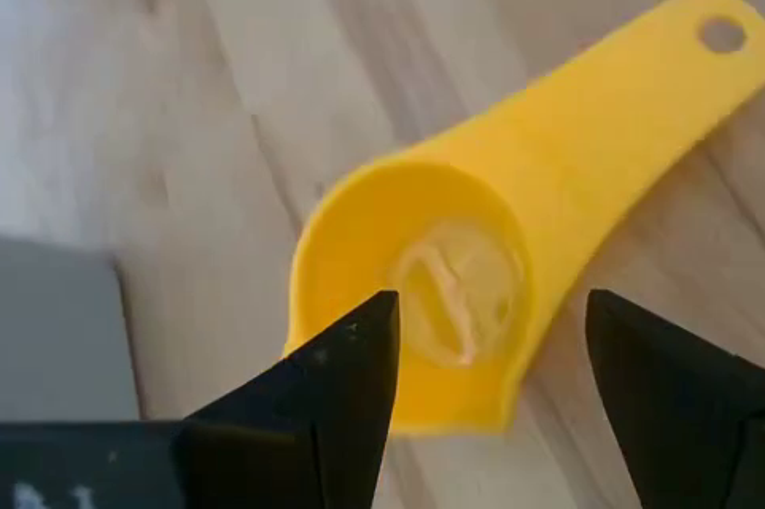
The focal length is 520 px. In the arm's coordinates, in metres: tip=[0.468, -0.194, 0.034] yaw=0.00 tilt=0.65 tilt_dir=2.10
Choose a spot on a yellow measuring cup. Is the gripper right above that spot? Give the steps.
Yellow measuring cup: at (466, 239)
Going straight down, the gripper lands at: (519, 319)
Error right in the image ≈ -0.014 m
Error up in the image ≈ 0.021 m
Image right, in the arm's axes = (cos(yaw), sin(yaw)) = (cos(0.00), sin(0.00)) = (1.000, 0.000)
Image up, in the arm's axes = (-sin(yaw), cos(yaw)) = (0.000, 1.000)
Move = error right * image right + error up * image up = -0.014 * (1.000, 0.000) + 0.021 * (0.000, 1.000) = (-0.014, 0.021) m
Goal = tip + move = (0.468, -0.194) + (-0.014, 0.021) = (0.454, -0.173) m
Length of the move = sqrt((-0.014)^2 + 0.021^2) = 0.025 m
Lined up (within 0.02 m)? 0.025 >= 0.02, so no
